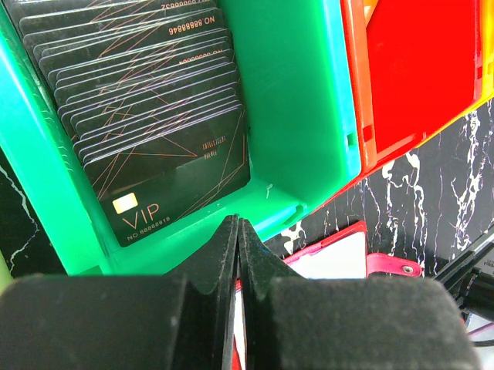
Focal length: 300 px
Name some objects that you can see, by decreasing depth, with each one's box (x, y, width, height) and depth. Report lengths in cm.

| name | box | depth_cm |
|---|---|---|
| red badge holder | [232, 221, 191, 149] | 29.8 |
| red plastic bin | [367, 0, 115, 169] | 20.2 |
| black VIP card | [93, 107, 157, 140] | 15.7 |
| black VIP card | [74, 88, 166, 72] | 15.6 |
| black VIP card | [61, 69, 178, 68] | 15.2 |
| black VIP card | [39, 9, 185, 67] | 14.9 |
| black VIP card | [71, 58, 165, 79] | 14.4 |
| black VIP card | [54, 42, 174, 63] | 14.1 |
| black VIP card | [53, 29, 179, 53] | 13.4 |
| green plastic bin | [0, 0, 360, 274] | 13.4 |

